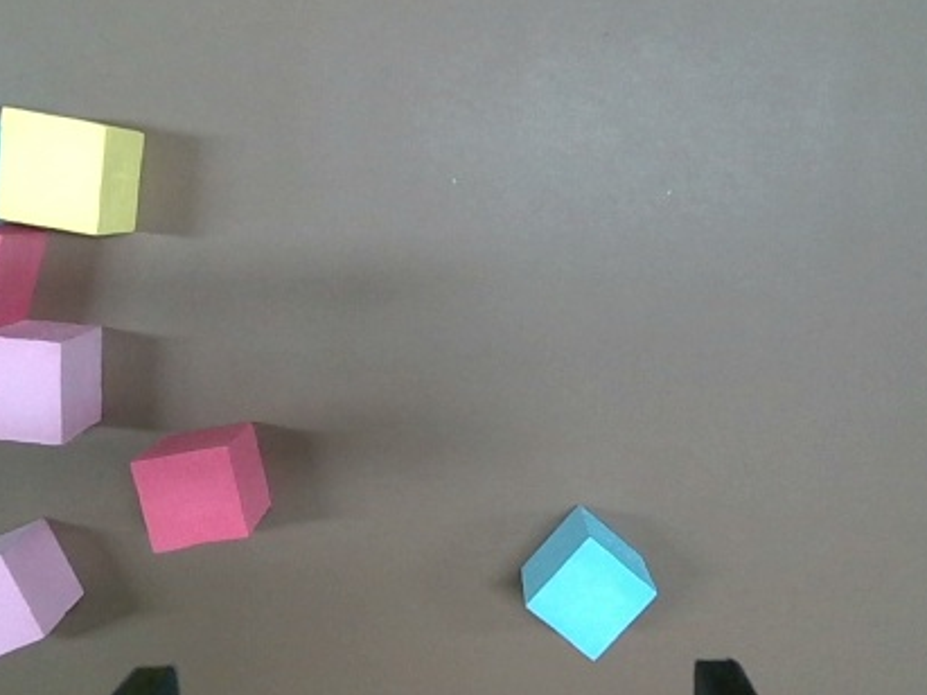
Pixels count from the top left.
Input: To line the blue cube seen at (585, 583) up vertically with the pink cube seen at (28, 373) in the picture, must the blue cube seen at (585, 583) slide to the left?
Output: Yes.
Input: If you average the pixel positions of the blue cube seen at (585, 583) and the pink block seen at (204, 488), is the result to the right or left of the blue cube seen at (585, 583)?
Output: Left.
Input: In the picture, if the pink cube seen at (28, 373) slid a little to the right, would the sideways gap between the pink cube seen at (28, 373) and the pink block seen at (204, 488) widen?
Output: No.
